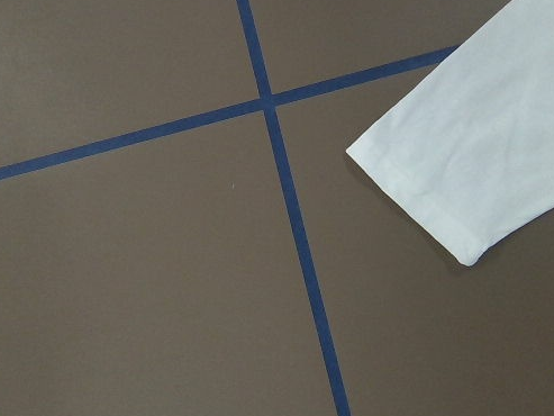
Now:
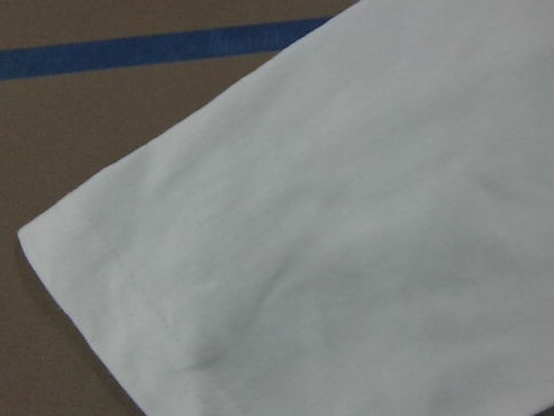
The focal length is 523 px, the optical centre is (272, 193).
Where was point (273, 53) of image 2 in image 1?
[437, 64]
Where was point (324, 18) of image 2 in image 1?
[456, 46]
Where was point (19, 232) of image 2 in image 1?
[346, 150]
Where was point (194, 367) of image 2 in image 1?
[423, 193]
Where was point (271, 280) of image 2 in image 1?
[449, 157]
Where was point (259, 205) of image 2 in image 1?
[439, 128]
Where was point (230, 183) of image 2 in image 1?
[427, 121]
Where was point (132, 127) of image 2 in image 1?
[382, 104]
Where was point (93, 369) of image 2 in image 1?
[383, 198]
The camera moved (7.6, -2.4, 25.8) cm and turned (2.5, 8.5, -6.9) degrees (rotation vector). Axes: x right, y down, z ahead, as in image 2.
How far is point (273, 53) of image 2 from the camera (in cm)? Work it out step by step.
Same point in image 1: (437, 64)
Lens distortion: small
Without the rotation = (437, 64) rotated by (-2.5, -8.5, 6.9) degrees = (366, 107)
Parallax in x = 366 − 273 = 93 px
Pixels from centre = 366 − 272 = 94 px
Depth = (focal length × move right − pixels from centre × move ahead) / parallax = (523 × 7.6 − 94 × 25.8) / 93 = (3974.8 − 2425.2) / 93 = 1549.6 / 93 = 16.7 cm
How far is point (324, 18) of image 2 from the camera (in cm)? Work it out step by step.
Same point in image 1: (456, 46)
Lens distortion: small
Without the rotation = (456, 46) rotated by (-2.5, -8.5, 6.9) degrees = (385, 93)
Parallax in y = 93 − 18 = 75 px
Pixels from centre = 93 − 193 = -100 px
Depth = (focal length × move down − pixels from centre × move ahead) / parallax = (523 × (-2.4) − (-100) × 25.8) / 75 = (-1255.2 − (-2580)) / 75 = 1324.8 / 75 = 17.7 cm
